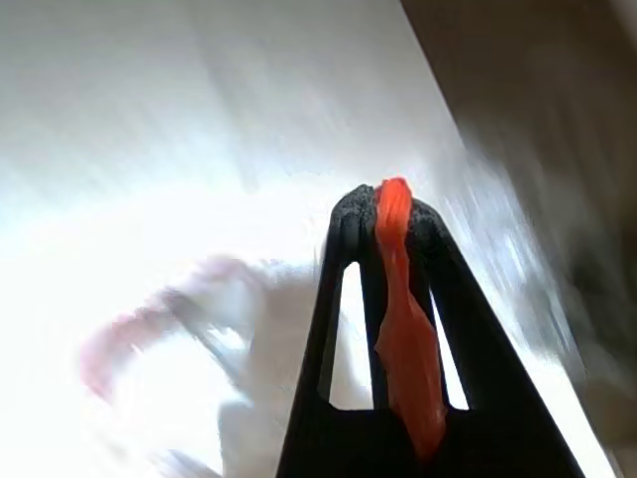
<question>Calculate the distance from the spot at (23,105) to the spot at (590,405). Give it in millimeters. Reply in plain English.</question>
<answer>The vector from the spot at (23,105) to the spot at (590,405) has a length of 575 millimetres.</answer>
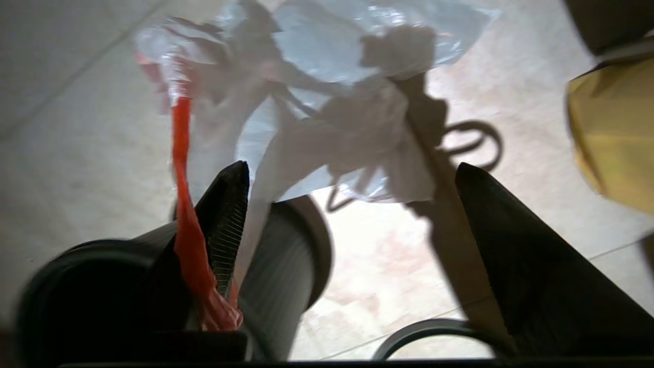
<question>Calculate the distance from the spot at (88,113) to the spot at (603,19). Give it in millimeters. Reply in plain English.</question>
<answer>The vector from the spot at (88,113) to the spot at (603,19) has a length of 785 millimetres.</answer>
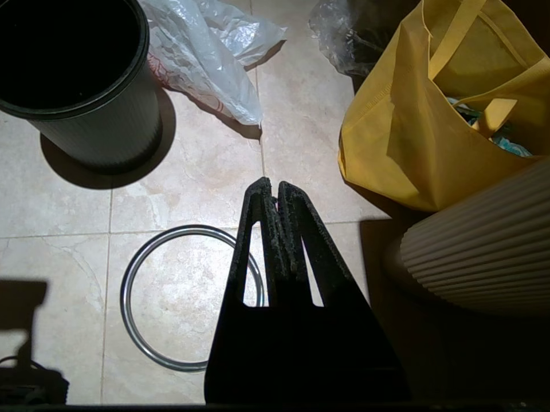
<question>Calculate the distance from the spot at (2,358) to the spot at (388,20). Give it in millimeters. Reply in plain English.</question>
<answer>The vector from the spot at (2,358) to the spot at (388,20) has a length of 992 millimetres.</answer>
